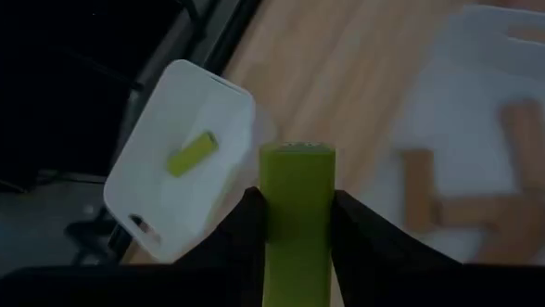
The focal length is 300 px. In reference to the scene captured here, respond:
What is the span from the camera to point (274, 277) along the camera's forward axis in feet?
0.304

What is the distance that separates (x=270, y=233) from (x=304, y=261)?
0.54 inches

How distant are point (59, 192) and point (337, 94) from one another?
7.380 ft

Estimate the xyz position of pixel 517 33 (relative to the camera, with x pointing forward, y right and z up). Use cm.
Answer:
(22.6, 18.7, 9.1)

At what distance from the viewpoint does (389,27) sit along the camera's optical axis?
332 millimetres

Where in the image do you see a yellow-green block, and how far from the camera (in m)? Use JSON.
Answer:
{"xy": [295, 228], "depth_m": 0.091}

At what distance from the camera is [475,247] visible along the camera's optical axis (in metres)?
0.250

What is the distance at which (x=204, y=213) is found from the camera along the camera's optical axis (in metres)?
0.389

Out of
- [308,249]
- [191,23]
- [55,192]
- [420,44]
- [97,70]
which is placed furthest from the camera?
[55,192]

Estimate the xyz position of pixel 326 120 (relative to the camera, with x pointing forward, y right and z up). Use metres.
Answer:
(0.344, 0.062, 0.038)

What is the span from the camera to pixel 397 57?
0.323 meters

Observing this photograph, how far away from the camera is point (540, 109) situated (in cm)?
25.2

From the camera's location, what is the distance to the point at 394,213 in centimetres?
28.3

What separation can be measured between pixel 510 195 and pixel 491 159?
34mm

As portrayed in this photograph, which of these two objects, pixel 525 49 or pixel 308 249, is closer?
pixel 308 249

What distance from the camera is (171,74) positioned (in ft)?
1.138

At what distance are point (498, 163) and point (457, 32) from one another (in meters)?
0.120

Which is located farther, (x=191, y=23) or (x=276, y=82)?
(x=191, y=23)
